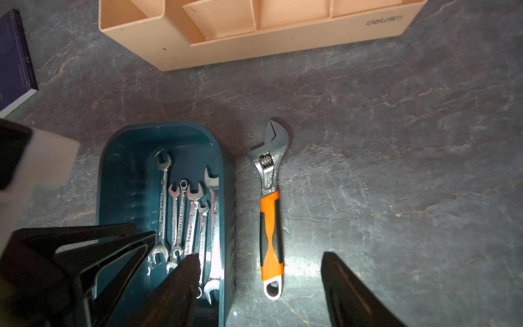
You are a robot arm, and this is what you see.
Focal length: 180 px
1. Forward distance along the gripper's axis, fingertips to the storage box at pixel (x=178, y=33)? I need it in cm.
18.2 cm.
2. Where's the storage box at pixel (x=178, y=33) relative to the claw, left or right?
Left.
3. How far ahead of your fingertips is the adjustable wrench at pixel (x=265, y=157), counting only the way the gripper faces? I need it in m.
0.149 m.
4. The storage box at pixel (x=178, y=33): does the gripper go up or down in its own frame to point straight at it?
Up.
